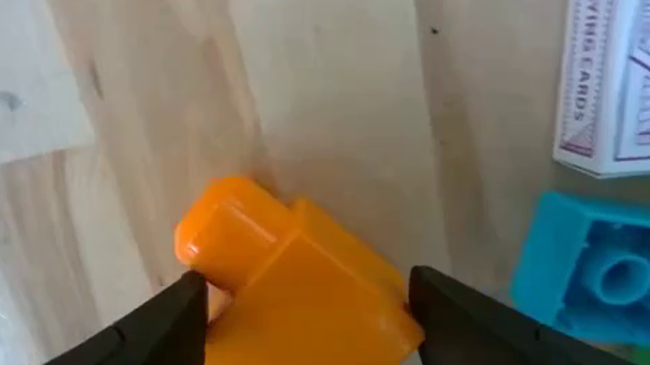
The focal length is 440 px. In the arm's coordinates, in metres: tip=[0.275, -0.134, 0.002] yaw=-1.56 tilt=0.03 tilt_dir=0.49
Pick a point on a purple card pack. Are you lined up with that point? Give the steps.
Purple card pack: at (630, 113)
Spot straight below the gripper: (312, 285)
Offset right in the image ≈ 0.066 m
Offset up in the image ≈ 0.042 m
Image right, in the arm's axes = (cos(yaw), sin(yaw)) = (cos(-1.56), sin(-1.56)) = (0.011, -1.000)
Image up, in the arm's axes = (-sin(yaw), cos(yaw)) = (1.000, 0.011)
Move = offset right × image right + offset up × image up = 0.066 × (0.011, -1.000) + 0.042 × (1.000, 0.011) = (0.043, -0.066) m
New position = tip + move = (0.275, -0.134) + (0.043, -0.066) = (0.318, -0.200) m
Distance to move = √(0.043² + (-0.066)²) = 0.079 m
Lined up (within 0.02 m)? 0.079 ≥ 0.02, so no
